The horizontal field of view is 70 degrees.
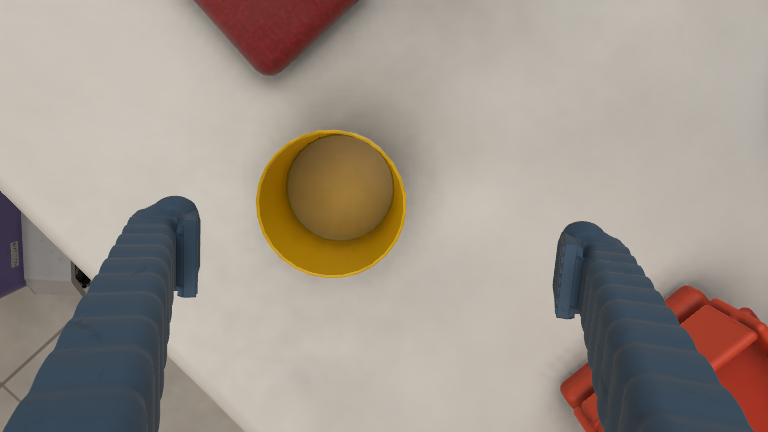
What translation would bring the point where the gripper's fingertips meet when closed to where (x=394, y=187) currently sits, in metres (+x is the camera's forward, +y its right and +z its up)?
(0.128, 0.011, 0.042)

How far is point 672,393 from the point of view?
4.65 inches

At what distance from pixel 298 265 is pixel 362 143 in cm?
11.9

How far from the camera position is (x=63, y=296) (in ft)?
4.26

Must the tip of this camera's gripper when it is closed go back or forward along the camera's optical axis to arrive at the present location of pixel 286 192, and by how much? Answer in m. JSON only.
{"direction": "forward", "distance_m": 0.130}

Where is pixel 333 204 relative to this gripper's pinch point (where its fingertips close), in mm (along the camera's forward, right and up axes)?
(133, -38, 28)

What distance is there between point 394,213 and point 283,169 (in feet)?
0.29

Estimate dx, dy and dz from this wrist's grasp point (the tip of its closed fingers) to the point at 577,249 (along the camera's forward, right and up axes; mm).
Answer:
(-42, 95, 3)

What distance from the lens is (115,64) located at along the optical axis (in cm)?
41.8

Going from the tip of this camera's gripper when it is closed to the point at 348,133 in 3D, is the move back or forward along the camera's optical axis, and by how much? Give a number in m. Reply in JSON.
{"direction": "forward", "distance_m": 0.037}

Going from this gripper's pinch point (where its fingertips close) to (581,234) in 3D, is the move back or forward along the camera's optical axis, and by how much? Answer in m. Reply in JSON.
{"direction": "back", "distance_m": 0.022}

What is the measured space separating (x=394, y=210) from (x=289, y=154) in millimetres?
87

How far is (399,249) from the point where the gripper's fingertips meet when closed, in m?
0.14

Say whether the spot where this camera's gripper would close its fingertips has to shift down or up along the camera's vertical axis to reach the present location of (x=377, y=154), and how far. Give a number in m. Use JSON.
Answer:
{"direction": "up", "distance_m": 0.067}

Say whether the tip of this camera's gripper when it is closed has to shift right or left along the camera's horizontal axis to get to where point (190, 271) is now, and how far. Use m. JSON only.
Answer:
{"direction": "left", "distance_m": 0.089}

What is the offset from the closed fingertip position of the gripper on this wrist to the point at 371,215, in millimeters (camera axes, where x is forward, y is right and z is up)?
(135, -7, 20)

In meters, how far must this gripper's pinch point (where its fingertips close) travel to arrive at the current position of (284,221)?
0.12

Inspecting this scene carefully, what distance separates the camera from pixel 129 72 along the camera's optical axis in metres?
0.42

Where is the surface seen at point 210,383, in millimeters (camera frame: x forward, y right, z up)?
(465, -147, -142)

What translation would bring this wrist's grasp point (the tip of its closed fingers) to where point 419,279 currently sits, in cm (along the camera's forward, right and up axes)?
(14.9, 3.2, -3.3)
